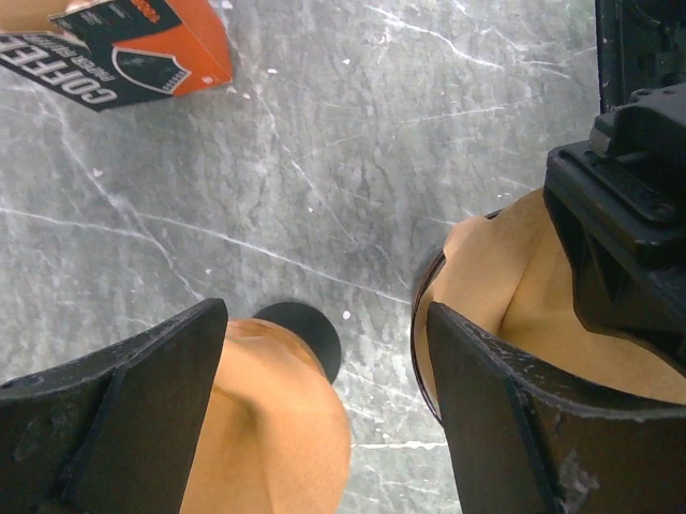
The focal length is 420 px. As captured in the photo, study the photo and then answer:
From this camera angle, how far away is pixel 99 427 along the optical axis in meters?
0.077

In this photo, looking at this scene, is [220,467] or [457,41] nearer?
[220,467]

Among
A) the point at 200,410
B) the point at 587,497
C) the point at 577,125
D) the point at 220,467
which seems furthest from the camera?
the point at 577,125

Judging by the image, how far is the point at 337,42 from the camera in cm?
36.9

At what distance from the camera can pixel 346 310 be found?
1.214 feet

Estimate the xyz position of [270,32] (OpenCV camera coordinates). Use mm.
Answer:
(-64, -204, 374)

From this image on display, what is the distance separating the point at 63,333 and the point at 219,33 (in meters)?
0.310

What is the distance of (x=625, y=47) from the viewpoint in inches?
13.33

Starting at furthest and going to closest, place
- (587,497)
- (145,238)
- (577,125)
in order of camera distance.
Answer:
1. (145,238)
2. (577,125)
3. (587,497)

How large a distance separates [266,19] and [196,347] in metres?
0.347

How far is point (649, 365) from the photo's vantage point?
159 mm

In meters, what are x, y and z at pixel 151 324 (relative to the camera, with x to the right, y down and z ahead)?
(-0.176, 0.060, 0.387)

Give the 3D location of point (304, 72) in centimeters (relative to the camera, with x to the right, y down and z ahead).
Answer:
(-3.3, -16.7, 37.1)

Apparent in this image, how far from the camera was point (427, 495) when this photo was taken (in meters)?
0.365

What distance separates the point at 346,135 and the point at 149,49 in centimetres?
16.5

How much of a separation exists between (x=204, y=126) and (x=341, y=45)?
14.3 cm

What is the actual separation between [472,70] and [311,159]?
158mm

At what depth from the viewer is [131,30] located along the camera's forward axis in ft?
0.921

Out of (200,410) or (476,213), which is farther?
(476,213)

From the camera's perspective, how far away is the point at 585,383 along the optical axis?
8.1 cm

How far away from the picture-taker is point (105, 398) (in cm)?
8.1

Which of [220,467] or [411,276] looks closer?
[220,467]

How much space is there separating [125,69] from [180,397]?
305 millimetres
